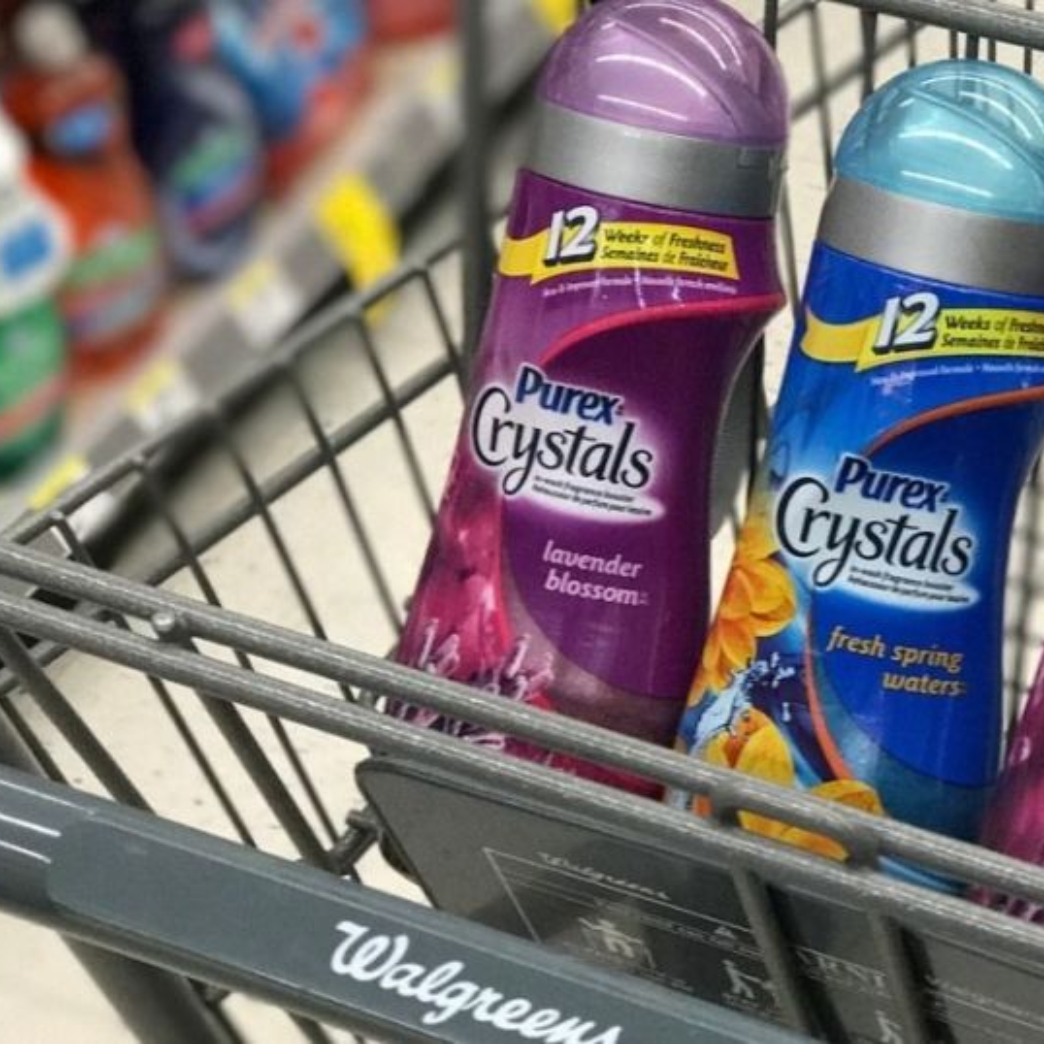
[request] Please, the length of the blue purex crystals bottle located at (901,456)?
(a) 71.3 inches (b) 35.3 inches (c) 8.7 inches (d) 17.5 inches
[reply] c
